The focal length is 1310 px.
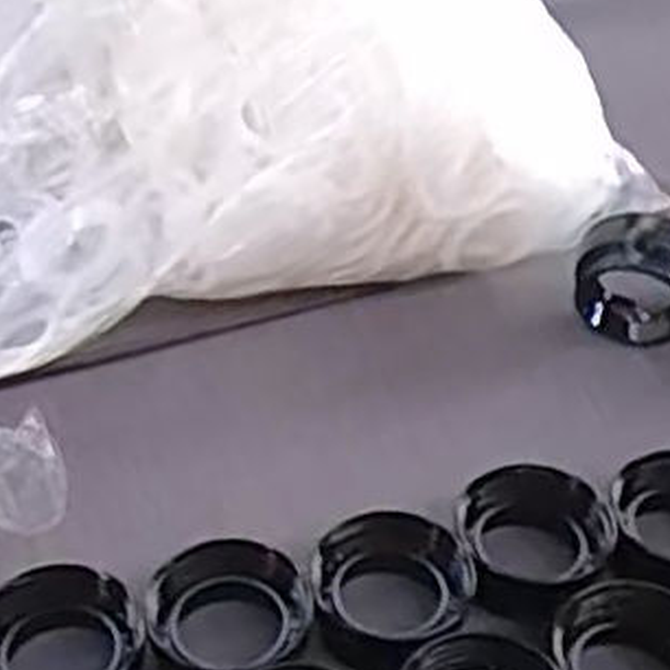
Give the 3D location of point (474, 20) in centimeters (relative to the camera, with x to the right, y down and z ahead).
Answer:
(6.5, -14.6, 64.2)

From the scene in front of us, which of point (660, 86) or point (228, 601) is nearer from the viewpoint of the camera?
point (228, 601)

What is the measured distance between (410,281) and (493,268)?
0.150 feet

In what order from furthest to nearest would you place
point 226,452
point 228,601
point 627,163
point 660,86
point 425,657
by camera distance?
point 660,86, point 627,163, point 226,452, point 228,601, point 425,657

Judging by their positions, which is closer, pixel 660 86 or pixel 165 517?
pixel 165 517

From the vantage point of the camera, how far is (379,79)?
621mm

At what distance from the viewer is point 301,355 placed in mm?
674

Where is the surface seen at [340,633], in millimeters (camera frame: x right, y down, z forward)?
(2, 119, 514)

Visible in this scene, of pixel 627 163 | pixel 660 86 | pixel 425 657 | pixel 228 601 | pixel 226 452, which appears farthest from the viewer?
pixel 660 86

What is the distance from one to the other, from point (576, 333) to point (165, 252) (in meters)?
0.217

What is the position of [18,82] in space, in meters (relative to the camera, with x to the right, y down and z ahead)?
(-0.144, -0.114, 0.611)

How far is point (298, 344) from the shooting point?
0.682 meters

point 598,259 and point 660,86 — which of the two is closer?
point 598,259

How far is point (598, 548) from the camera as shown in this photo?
554 mm

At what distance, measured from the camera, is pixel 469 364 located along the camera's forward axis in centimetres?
66.9

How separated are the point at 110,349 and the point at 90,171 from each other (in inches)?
3.63

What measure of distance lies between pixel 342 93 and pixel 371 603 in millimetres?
232

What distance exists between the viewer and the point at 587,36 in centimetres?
97.2

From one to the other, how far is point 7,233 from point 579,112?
0.309 metres

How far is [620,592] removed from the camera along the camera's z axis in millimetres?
522

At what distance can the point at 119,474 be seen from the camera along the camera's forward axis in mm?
606

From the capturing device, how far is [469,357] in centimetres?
67.3

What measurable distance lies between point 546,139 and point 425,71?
73 millimetres
